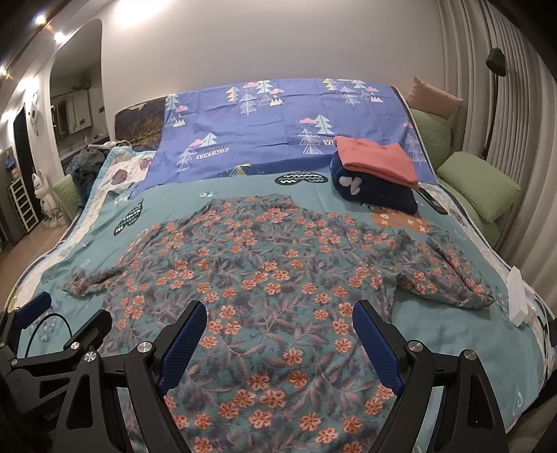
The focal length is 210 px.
[INFO] the point at column 149, row 201 vs the point at column 410, row 90 closest: The point at column 149, row 201
[INFO] lens-to-purple tree-print sheet at column 279, row 118 distance: 95.9 cm
[INFO] the point at column 296, row 96 depth (from camera): 99.5 cm
[INFO] range to the folded pink garment at column 376, row 157: 42.5 cm
[INFO] the point at column 296, row 96 / the folded pink garment at column 376, row 157 distance: 86.1 cm
[INFO] the point at column 153, row 152 depth (from camera): 101.1 cm
[INFO] distance camera to the point at column 180, row 250: 33.4 cm
[INFO] larger camera distance the point at column 366, row 206 or the point at column 156, row 240: The point at column 366, row 206
